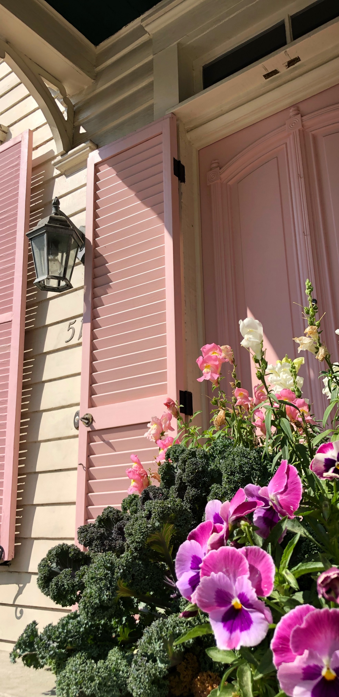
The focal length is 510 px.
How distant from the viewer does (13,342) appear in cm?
299

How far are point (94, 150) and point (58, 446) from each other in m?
1.73

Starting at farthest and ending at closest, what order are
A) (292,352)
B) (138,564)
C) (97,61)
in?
(97,61) > (292,352) > (138,564)

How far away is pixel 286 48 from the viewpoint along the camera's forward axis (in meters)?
2.33

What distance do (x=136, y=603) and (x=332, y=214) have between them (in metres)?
1.86

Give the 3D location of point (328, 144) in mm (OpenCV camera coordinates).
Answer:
(740, -944, 2389)

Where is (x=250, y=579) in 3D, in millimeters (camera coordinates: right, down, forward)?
(101, 288, 640)

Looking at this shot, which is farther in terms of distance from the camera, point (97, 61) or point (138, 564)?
point (97, 61)

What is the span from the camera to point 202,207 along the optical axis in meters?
2.78

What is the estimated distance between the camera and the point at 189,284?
2594mm

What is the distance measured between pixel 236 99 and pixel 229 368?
1384 millimetres

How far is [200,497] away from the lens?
1055 millimetres

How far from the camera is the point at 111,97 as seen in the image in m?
3.19

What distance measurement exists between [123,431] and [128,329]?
1.66 ft

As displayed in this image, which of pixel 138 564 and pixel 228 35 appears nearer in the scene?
pixel 138 564

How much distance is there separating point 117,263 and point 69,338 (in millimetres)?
539

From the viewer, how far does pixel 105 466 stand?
96.1 inches

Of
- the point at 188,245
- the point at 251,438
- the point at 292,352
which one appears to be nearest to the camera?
the point at 251,438

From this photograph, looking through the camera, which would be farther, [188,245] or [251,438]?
[188,245]

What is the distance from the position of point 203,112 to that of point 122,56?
0.89 meters

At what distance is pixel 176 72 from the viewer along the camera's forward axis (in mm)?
2805

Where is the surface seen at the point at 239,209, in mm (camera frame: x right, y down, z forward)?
(360, -715, 2643)

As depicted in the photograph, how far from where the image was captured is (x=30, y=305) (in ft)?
10.6
